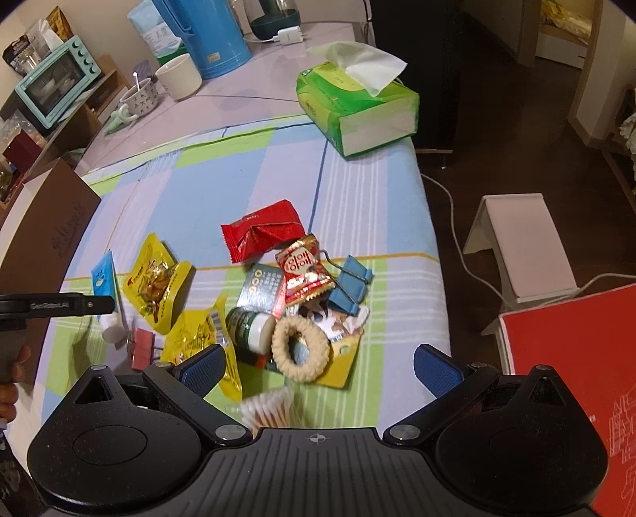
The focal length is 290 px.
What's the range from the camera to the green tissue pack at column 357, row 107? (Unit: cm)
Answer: Close to 26.0 centimetres.
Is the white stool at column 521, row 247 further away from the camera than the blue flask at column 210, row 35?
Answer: yes
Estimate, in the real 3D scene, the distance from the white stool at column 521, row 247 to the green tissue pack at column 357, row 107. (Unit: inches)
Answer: It's about 25.6 inches.
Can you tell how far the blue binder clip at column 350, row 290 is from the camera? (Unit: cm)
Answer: 23.3 centimetres, roughly.
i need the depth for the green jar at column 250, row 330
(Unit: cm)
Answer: Roughly 21.7 centimetres.
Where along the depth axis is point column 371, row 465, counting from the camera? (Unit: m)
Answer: The camera is 0.048 metres from point column 371, row 465.
